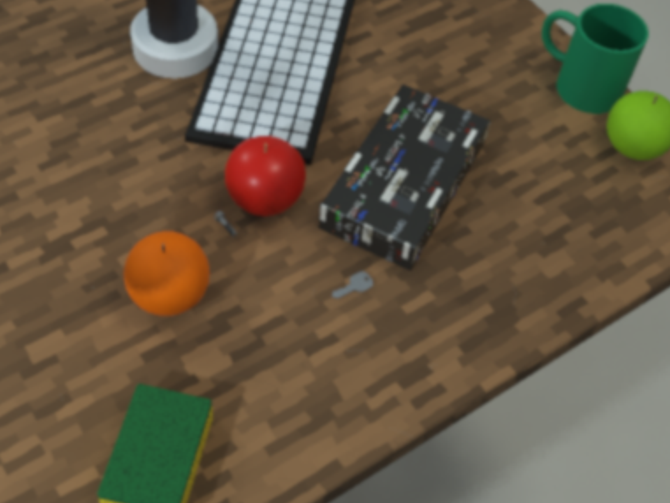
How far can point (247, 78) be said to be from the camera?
41.25 inches

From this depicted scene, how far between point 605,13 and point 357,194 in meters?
0.34

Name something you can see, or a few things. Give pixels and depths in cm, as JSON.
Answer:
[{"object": "sponge", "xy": [157, 454], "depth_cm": 79.7}, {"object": "box", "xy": [403, 176], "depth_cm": 95.8}, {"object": "keyboard", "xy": [276, 53], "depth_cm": 107.5}]

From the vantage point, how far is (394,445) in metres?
0.85

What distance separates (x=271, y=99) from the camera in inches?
40.81

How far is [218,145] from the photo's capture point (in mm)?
1007

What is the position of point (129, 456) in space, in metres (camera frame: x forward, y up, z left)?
(0.795, -0.160, 0.161)

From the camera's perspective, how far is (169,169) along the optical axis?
995 millimetres

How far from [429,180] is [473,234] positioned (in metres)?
0.07

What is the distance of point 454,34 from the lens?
3.702ft

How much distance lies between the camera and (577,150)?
104.2 cm

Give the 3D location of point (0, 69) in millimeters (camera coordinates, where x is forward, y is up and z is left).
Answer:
(1057, 192, 352)

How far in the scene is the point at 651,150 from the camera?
1.00m

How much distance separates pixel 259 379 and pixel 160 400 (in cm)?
9.2
